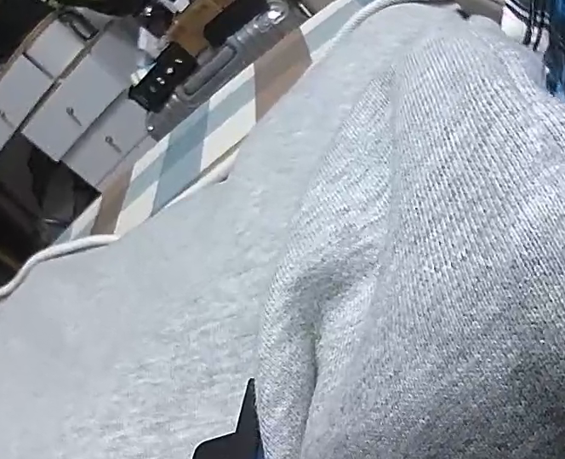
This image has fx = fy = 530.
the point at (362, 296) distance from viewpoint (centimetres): 9
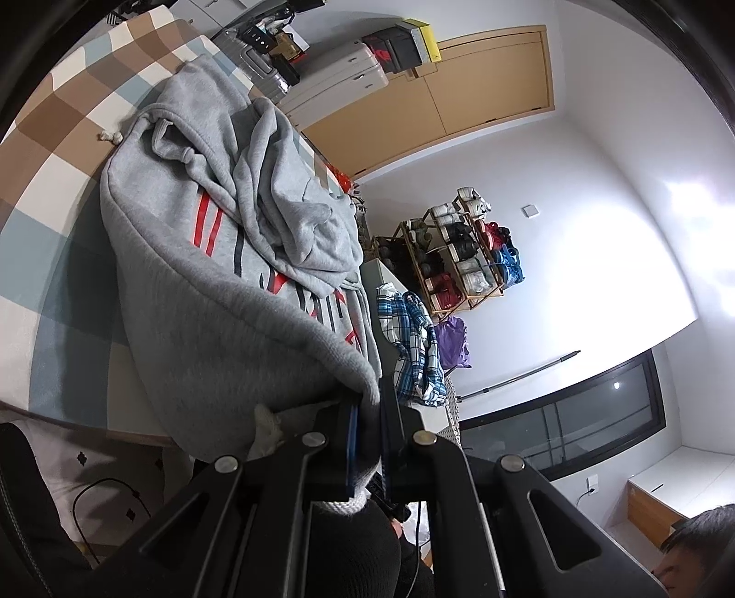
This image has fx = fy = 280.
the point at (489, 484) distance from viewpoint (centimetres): 6
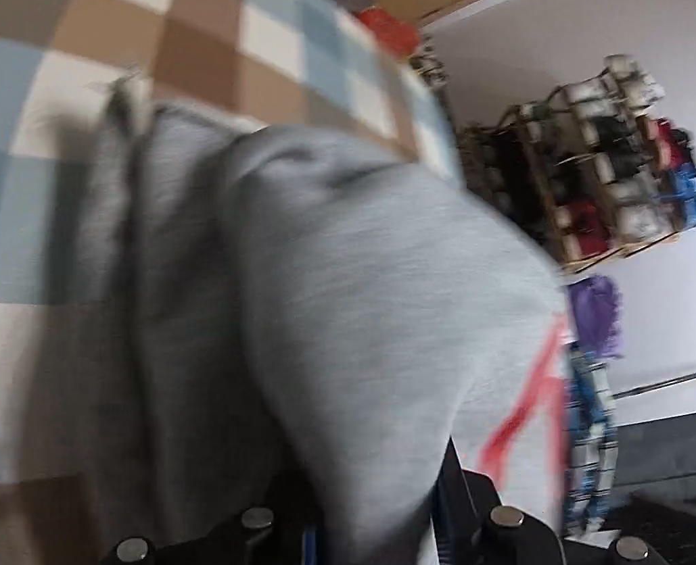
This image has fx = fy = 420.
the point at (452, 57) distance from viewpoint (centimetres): 182
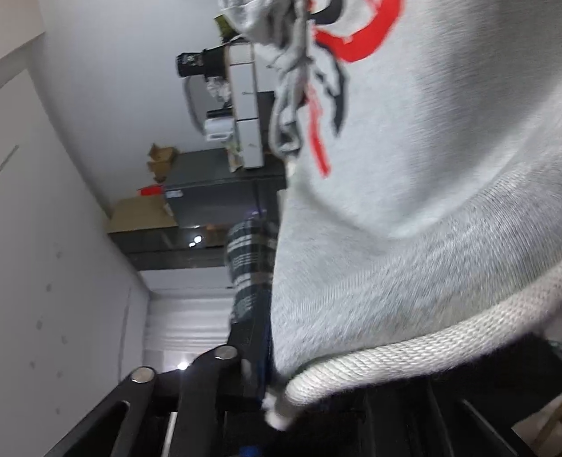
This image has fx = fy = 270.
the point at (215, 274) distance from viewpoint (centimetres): 304
